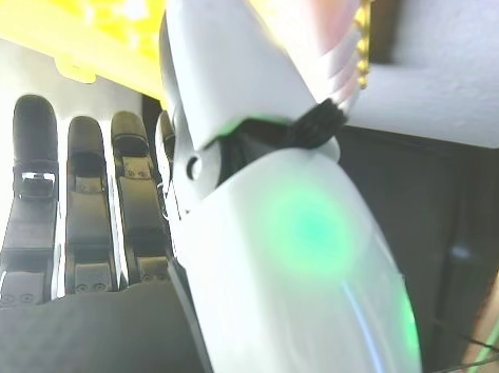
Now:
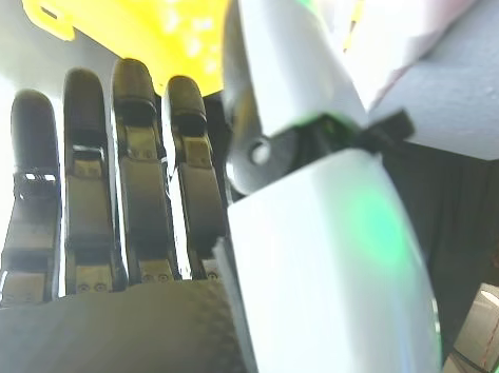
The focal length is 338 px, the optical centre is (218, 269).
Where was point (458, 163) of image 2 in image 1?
[474, 154]
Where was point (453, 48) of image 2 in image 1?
[406, 54]
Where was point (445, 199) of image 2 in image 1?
[462, 190]
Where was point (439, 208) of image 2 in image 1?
[456, 199]
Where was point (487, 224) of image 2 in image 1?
out of view
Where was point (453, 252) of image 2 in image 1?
[473, 242]
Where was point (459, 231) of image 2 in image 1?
[479, 221]
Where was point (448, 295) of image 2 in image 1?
[470, 286]
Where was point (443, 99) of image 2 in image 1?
[422, 95]
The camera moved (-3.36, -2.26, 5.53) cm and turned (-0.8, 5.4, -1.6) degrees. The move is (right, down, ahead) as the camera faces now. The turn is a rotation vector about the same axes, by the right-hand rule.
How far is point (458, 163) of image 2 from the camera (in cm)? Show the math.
Match in image 1: (474, 154)
Lens distortion: too large to triangulate
Depth by eye ≈ 91.8 cm
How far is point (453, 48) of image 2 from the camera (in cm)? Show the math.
Match in image 1: (406, 54)
Lens distortion: too large to triangulate
Depth by eye ≈ 23.9 cm
